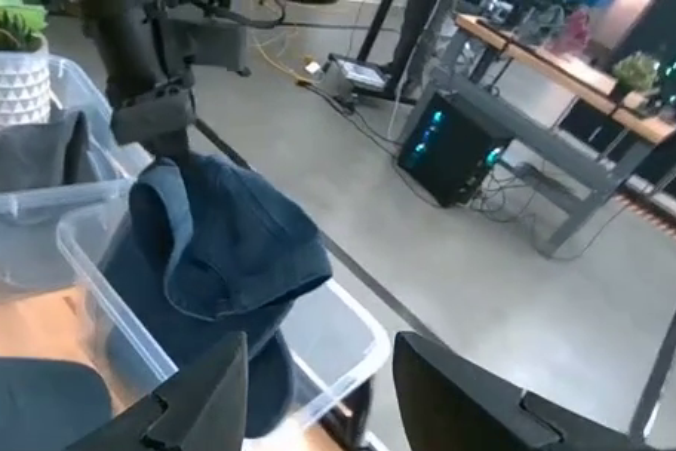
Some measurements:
Distance from the fingertips to the dark blue denim cap near <217, 257>: 0.334 m.
From the hand's current position, the bin near <9, 221> is to the left.
